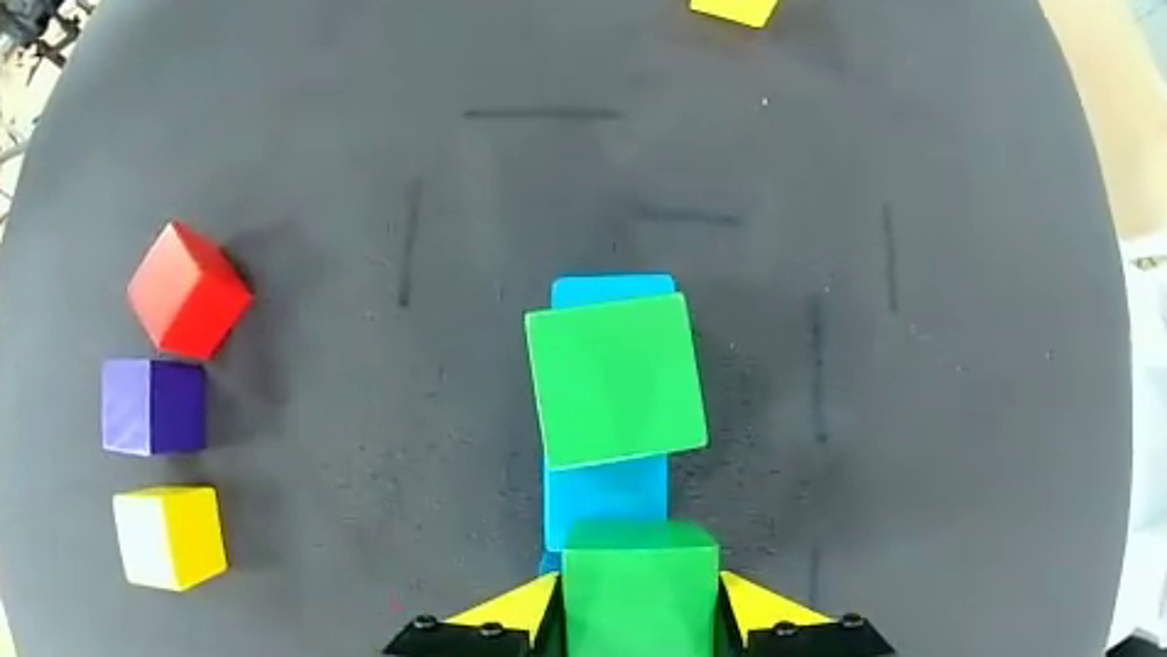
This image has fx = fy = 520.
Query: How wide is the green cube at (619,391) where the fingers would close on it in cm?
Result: 2.9 cm
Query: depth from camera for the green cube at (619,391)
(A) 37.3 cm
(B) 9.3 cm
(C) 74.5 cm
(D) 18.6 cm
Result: B
